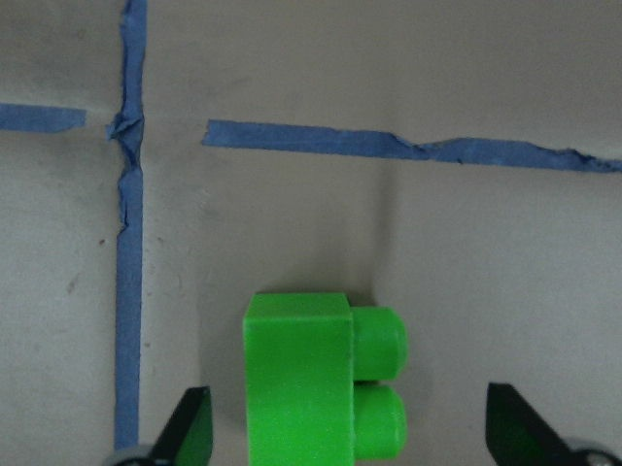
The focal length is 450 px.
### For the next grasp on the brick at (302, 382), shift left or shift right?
The answer is left.

